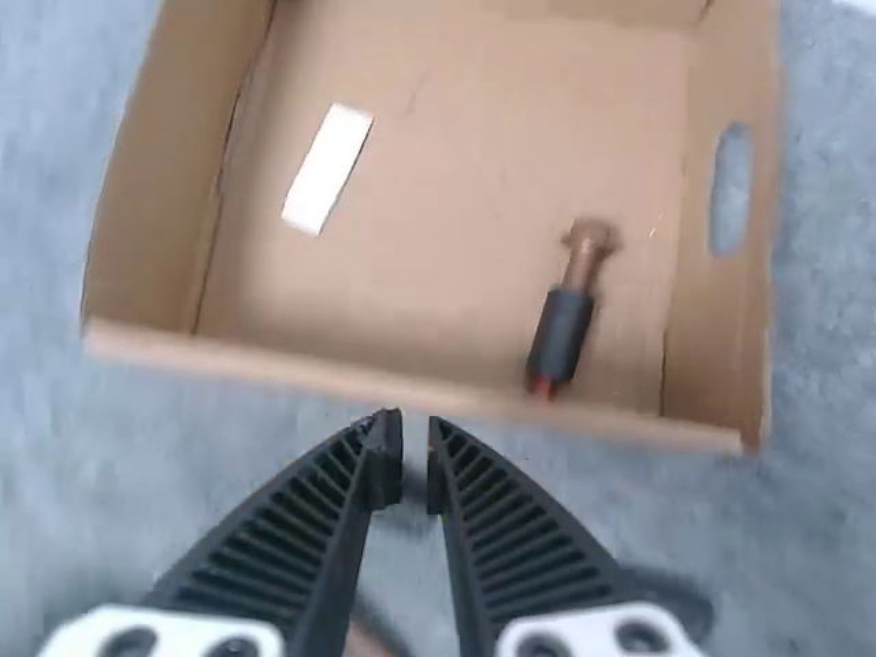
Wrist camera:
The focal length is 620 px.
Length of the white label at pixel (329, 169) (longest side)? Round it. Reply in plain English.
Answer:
Roughly 6 cm.
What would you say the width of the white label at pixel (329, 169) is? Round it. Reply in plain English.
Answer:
I'd say 2 cm.
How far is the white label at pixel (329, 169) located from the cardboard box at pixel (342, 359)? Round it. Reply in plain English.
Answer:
I get 8 cm.
